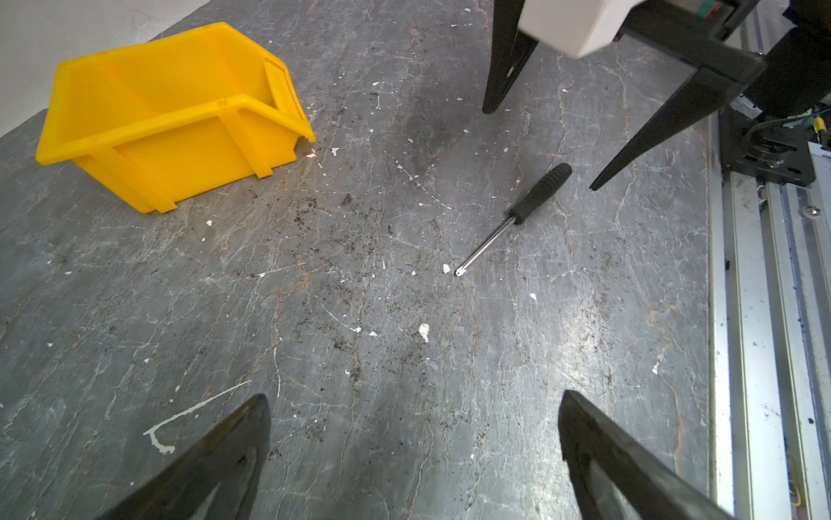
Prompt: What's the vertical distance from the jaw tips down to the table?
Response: The tips are 118 millimeters up.

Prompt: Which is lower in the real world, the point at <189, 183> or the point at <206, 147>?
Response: It's the point at <189, 183>.

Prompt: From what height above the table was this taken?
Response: It's 224 millimeters up.

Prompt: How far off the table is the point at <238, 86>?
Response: It's 32 millimeters up.

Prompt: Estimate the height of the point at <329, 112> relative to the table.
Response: Its height is 0 millimeters.

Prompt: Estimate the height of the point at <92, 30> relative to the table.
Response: It's 28 millimeters up.

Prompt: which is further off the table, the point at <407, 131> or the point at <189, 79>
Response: It's the point at <189, 79>.

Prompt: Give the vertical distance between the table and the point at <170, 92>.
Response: Its height is 45 millimeters.

